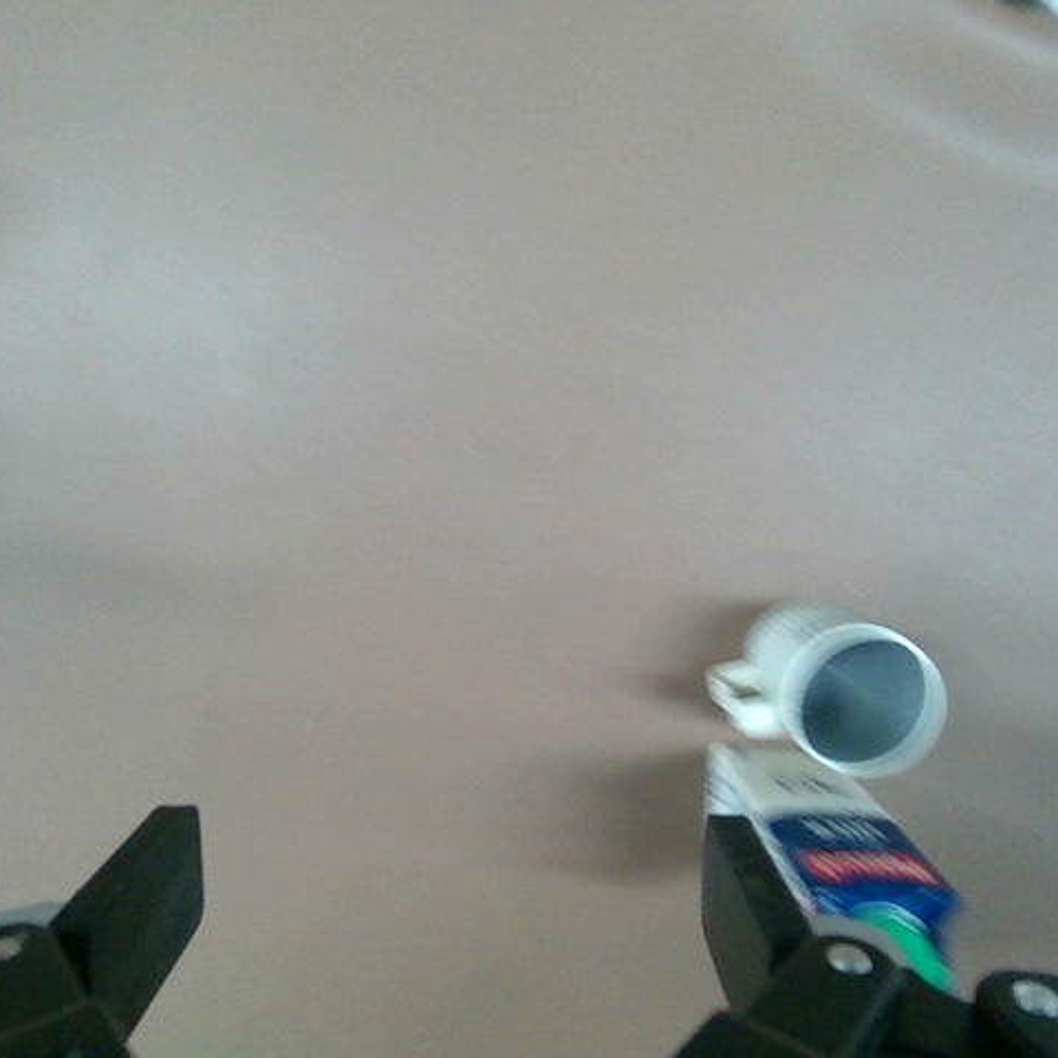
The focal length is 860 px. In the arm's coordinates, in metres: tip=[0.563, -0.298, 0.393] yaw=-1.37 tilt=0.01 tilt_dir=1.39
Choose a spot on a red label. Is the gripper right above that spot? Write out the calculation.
Red label: pixel (836, 869)
Spot straight below the gripper: (500, 583)
Error right in the picture ≈ 0.164 m
Error up in the picture ≈ -0.122 m
Picture right, in the arm's axes = (cos(yaw), sin(yaw)) = (cos(-1.37), sin(-1.37)) = (0.199, -0.980)
Picture up, in the arm's axes = (-sin(yaw), cos(yaw)) = (0.980, 0.199)
Move = error right · picture right + error up · picture up = 0.164 · (0.199, -0.980) + (-0.122) · (0.980, 0.199) = (-0.087, -0.185) m
Goal = tip + move = (0.563, -0.298) + (-0.087, -0.185) = (0.476, -0.483) m
Length of the move = √((-0.087)² + (-0.185)²) = 0.204 m
Lined up (within 0.02 m)? 0.204 ≥ 0.02, so no
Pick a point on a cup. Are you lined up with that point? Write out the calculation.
Cup: pixel (792, 684)
Spot straight below the gripper: (500, 583)
Error right in the picture ≈ 0.162 m
Error up in the picture ≈ -0.047 m
Picture right, in the arm's axes = (cos(yaw), sin(yaw)) = (cos(-1.37), sin(-1.37)) = (0.199, -0.980)
Picture up, in the arm's axes = (-sin(yaw), cos(yaw)) = (0.980, 0.199)
Move = error right · picture right + error up · picture up = 0.162 · (0.199, -0.980) + (-0.047) · (0.980, 0.199) = (-0.014, -0.168) m
Goal = tip + move = (0.563, -0.298) + (-0.014, -0.168) = (0.549, -0.466) m
Length of the move = √((-0.014)² + (-0.168)²) = 0.169 m
Lined up (within 0.02 m)? 0.169 ≥ 0.02, so no
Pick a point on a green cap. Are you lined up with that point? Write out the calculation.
Green cap: pixel (909, 924)
Spot straight below the gripper: (500, 583)
Error right in the picture ≈ 0.185 m
Error up in the picture ≈ -0.133 m
Picture right, in the arm's axes = (cos(yaw), sin(yaw)) = (cos(-1.37), sin(-1.37)) = (0.199, -0.980)
Picture up, in the arm's axes = (-sin(yaw), cos(yaw)) = (0.980, 0.199)
Move = error right · picture right + error up · picture up = 0.185 · (0.199, -0.980) + (-0.133) · (0.980, 0.199) = (-0.094, -0.208) m
Goal = tip + move = (0.563, -0.298) + (-0.094, -0.208) = (0.469, -0.506) m
Length of the move = √((-0.094)² + (-0.208)²) = 0.228 m
Lined up (within 0.02 m)? 0.228 ≥ 0.02, so no
